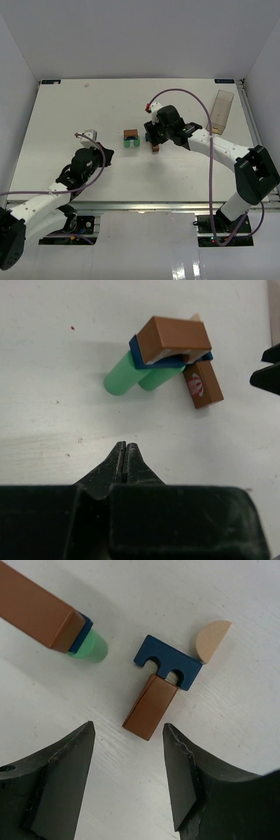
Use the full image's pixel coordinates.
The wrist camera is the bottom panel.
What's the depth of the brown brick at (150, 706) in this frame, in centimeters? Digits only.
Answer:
21.8
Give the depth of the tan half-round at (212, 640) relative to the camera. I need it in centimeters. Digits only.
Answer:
21.1
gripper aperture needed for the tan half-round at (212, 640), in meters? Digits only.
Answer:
0.022
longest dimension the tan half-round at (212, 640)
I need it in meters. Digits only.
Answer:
0.037
